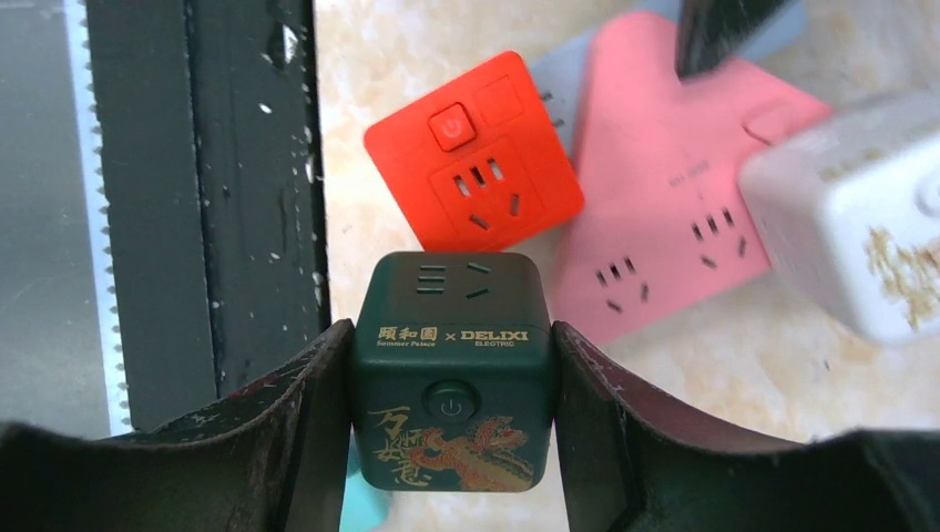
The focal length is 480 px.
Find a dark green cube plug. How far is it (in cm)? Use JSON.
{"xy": [451, 371], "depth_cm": 11.7}
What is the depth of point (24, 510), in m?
0.035
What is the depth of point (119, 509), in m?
0.044
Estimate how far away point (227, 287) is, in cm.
26.2
